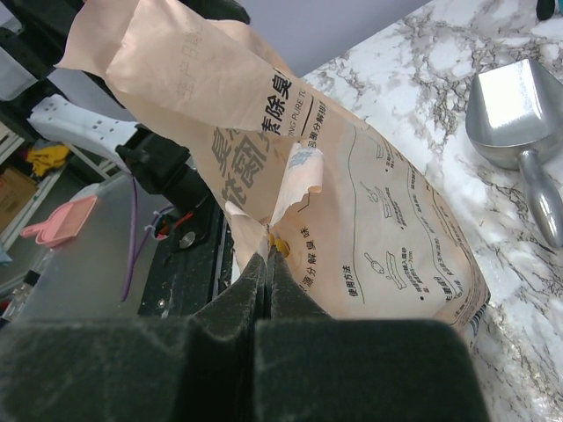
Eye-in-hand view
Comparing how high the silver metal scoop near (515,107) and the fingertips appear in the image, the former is higher.
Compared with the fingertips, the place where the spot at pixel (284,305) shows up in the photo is lower.
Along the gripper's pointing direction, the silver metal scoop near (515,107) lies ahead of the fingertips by 22 centimeters.
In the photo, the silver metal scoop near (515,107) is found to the right of the gripper.
